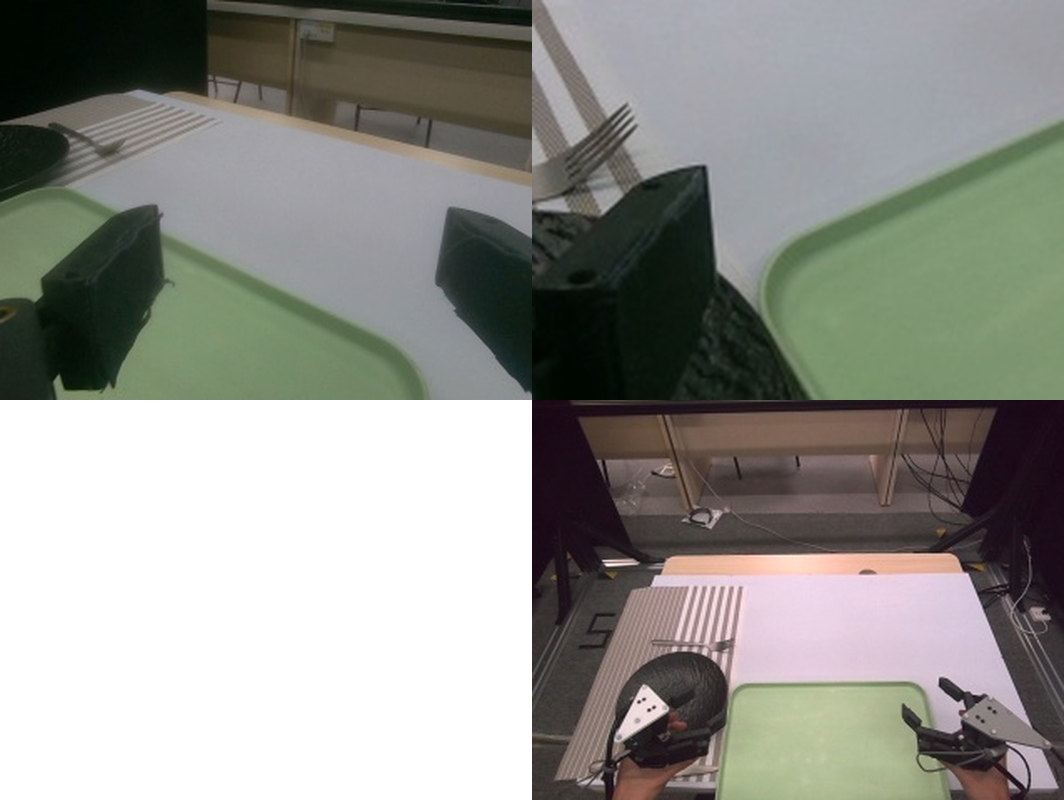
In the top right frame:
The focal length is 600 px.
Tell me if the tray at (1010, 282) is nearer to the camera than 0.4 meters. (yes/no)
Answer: Yes
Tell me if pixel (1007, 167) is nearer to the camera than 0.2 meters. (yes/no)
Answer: No
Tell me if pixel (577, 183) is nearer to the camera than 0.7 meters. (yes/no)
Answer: Yes
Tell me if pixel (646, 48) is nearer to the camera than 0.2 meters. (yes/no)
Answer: No
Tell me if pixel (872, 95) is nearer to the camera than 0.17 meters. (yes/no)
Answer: No
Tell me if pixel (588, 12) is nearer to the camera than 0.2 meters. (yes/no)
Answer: No
